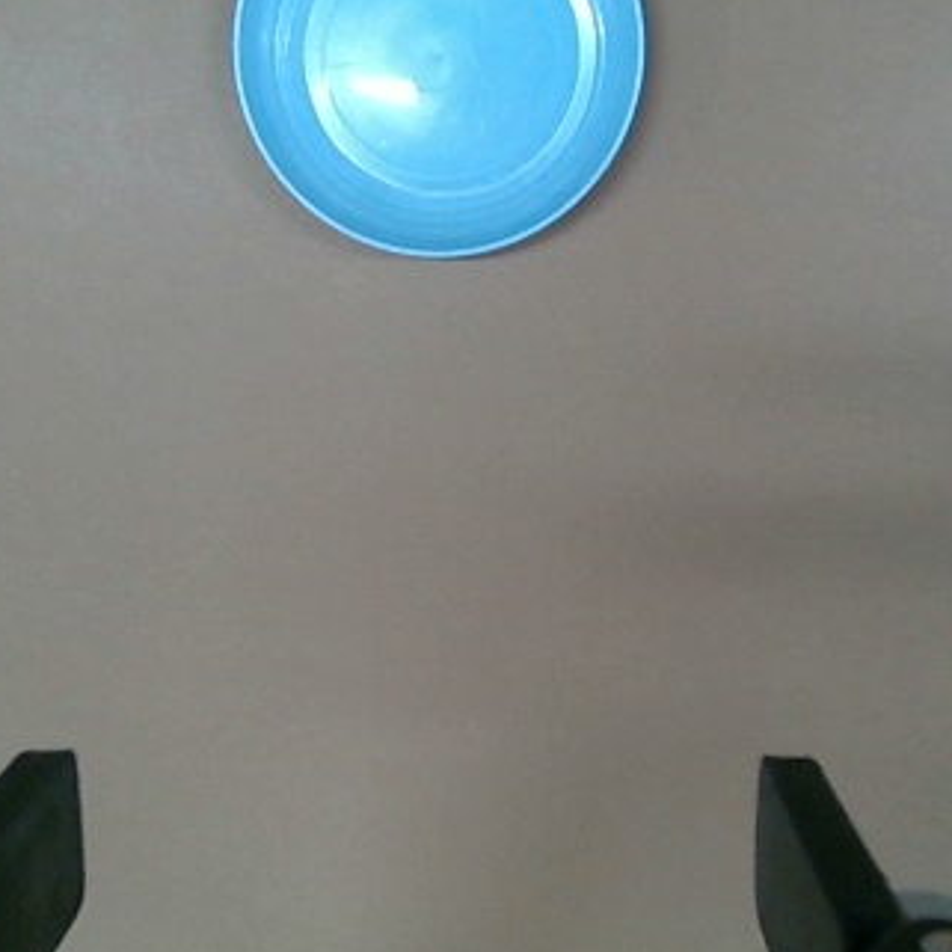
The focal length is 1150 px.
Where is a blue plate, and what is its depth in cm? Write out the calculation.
Pixel: (437, 4)
Edge pixels: (235, 45), (642, 45)
Size in the image = 642 - 235 = 407 px
Real size: about 19.7 cm
Depth = focal length * real size / size in the image = 1150 * 19.7 / 407 = 55.7 cm
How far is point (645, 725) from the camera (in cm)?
62.6
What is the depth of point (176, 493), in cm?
61.4
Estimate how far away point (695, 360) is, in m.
0.59
